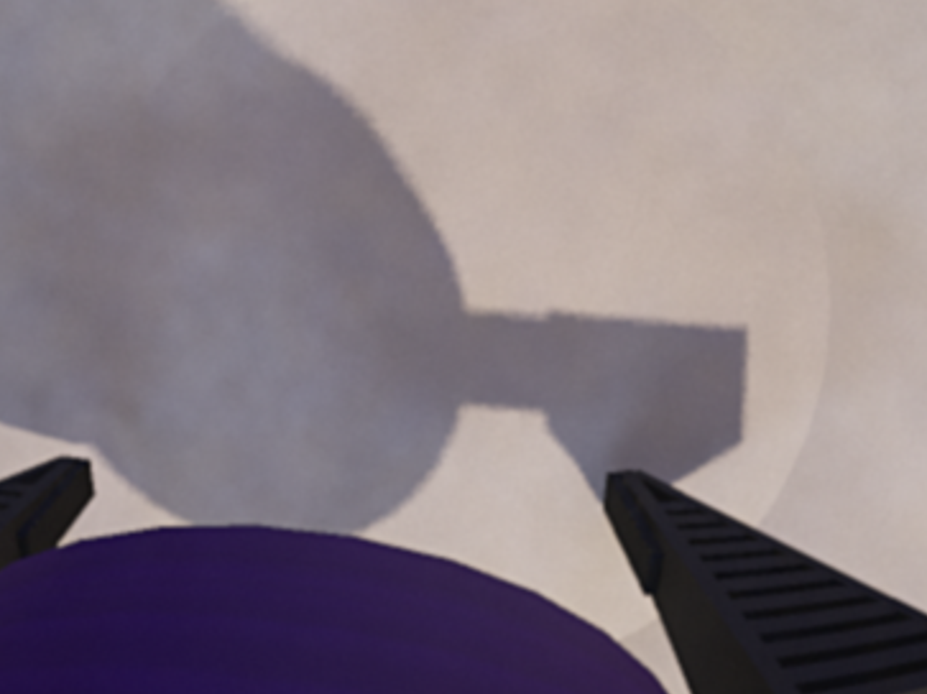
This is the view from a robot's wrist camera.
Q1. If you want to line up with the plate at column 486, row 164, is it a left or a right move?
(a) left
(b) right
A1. b

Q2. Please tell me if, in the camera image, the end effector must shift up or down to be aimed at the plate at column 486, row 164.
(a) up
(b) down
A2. a

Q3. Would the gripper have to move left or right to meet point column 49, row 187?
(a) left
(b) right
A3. a

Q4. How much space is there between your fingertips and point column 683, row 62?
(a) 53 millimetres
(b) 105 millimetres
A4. b

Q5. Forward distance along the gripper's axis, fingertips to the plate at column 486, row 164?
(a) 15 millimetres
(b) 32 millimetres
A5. a

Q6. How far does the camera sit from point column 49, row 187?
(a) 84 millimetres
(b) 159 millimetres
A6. b

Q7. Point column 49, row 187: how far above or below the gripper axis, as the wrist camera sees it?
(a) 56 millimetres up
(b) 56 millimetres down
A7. a

